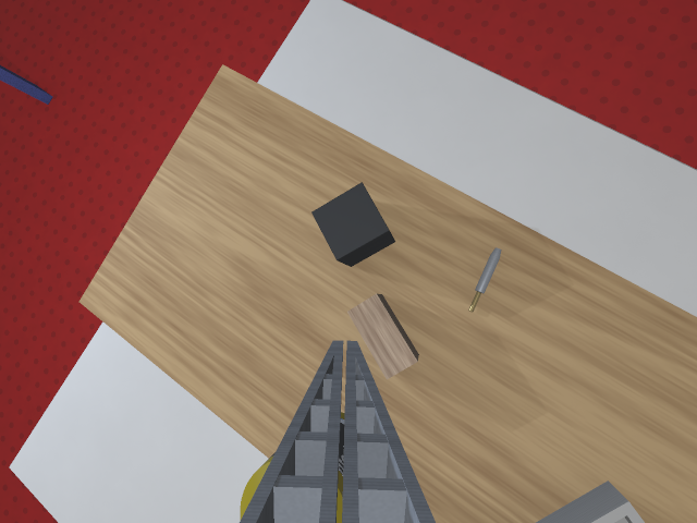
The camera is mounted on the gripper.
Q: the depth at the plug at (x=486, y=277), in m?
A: about 0.31 meters
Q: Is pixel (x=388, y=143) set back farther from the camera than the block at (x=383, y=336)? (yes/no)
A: yes
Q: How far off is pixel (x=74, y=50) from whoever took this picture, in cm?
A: about 133 centimeters
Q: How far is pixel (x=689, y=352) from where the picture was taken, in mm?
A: about 280 millimeters
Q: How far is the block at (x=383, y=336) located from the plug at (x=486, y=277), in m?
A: about 0.10 meters
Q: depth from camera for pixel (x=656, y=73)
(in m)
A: about 0.94 meters
